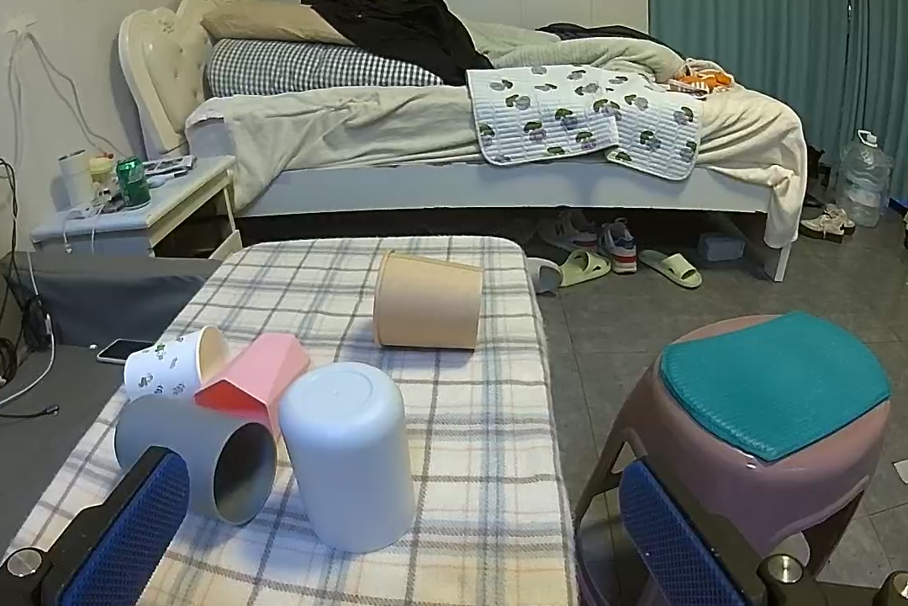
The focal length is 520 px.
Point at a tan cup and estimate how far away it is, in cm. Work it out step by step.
Location: (428, 302)
Opposite edges: (375, 297), (480, 306)
Size in the image = √((480 − 375)² + (306 − 297)²) = 105 px
Real size ≈ 8.7 cm
Distance = focal length × real size / size in the image = 520 × 8.7 / 105 = 43.1 cm
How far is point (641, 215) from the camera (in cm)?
167.8
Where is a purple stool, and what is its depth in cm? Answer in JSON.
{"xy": [806, 492], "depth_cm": 35.2}
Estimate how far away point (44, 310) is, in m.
0.848
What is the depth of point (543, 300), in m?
1.475
